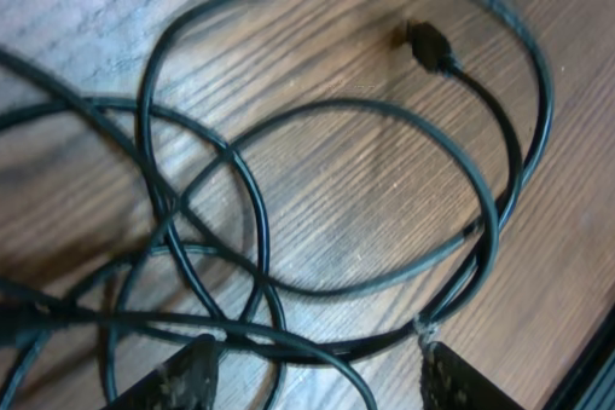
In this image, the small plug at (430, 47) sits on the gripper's right.
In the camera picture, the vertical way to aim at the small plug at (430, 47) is up.
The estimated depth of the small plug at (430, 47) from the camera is 18.3 centimeters.
